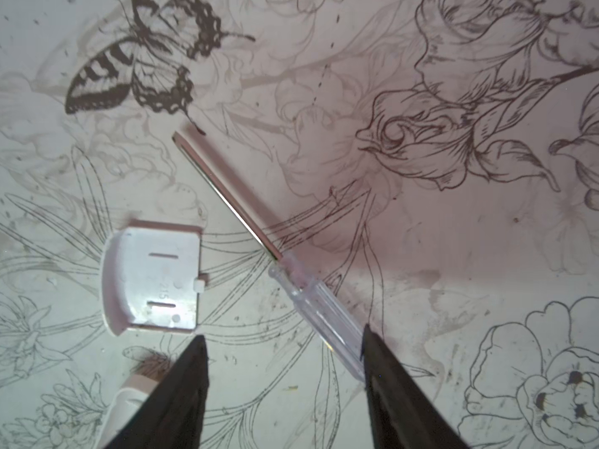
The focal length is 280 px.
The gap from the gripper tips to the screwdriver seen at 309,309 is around 40 mm.
